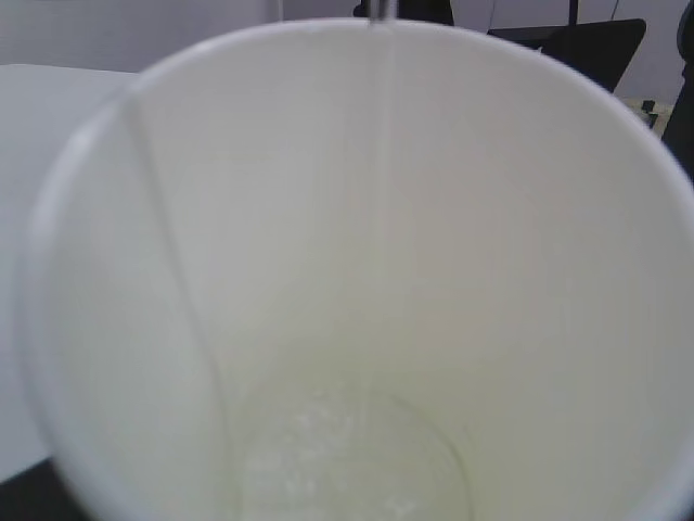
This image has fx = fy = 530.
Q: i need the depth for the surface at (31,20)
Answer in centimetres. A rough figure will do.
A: approx. 69 centimetres
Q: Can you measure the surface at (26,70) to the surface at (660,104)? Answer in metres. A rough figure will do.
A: approx. 2.20 metres
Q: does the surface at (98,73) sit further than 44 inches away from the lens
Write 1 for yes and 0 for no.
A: 0
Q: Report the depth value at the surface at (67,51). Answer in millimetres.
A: approx. 754 millimetres
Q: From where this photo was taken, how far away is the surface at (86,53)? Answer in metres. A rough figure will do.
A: approx. 0.79 metres
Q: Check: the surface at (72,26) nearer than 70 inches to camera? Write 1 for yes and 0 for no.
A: 1
